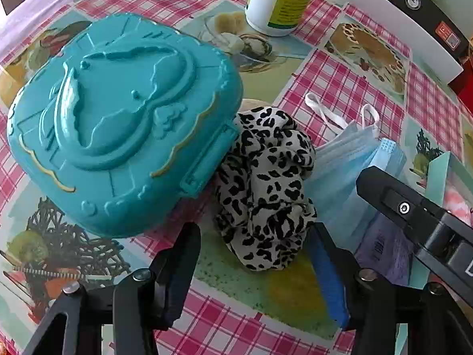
To push the mask off the farther of the photo's left and right edges, which side of it do I poke, right or left?

right

If I stand where the camera is, which way do I move my hand to go from the leopard-print scrunchie to the mask, right or left?

right

